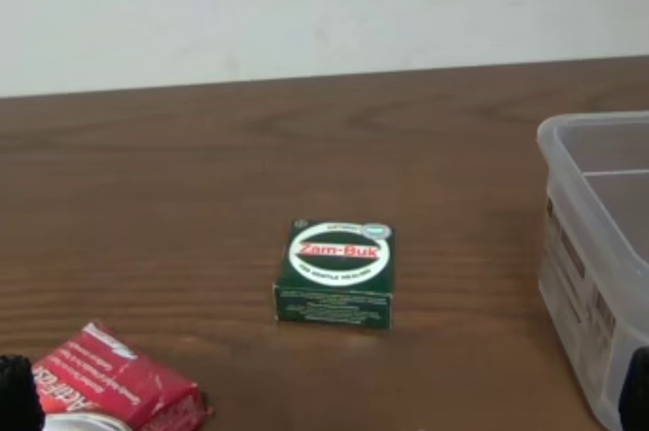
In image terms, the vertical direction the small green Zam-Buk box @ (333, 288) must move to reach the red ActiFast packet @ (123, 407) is down.
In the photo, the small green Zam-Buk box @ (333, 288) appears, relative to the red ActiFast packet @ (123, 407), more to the right.
